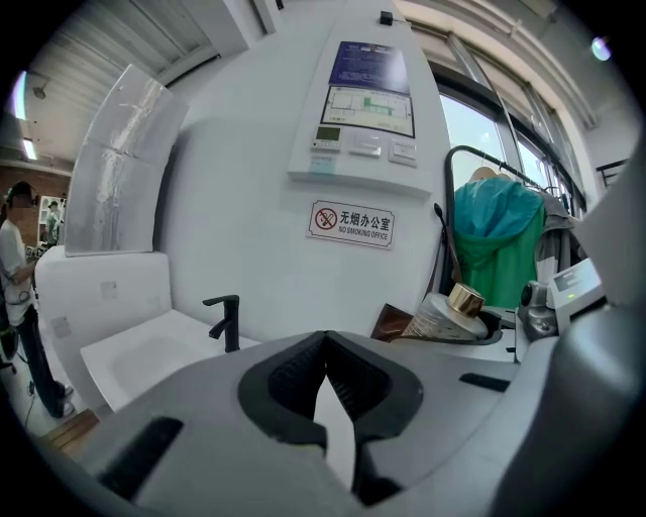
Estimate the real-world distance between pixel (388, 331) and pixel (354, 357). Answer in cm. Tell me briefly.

Around 38.2cm.

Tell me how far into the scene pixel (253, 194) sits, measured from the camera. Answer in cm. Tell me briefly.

Around 45.1cm.

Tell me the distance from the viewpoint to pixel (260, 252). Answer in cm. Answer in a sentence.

That's 45.4cm.

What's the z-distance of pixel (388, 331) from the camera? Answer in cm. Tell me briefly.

Approximately 38.0cm.

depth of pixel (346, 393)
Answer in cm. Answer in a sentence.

That's 7.6cm.

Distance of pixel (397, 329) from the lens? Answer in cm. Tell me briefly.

About 36.7cm.

